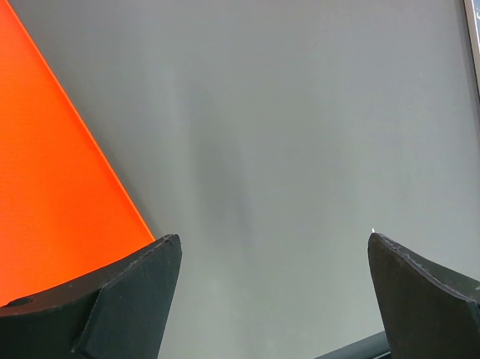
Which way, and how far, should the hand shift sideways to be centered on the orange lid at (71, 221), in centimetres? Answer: left 16
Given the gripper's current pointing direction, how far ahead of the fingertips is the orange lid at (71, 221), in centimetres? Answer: 7
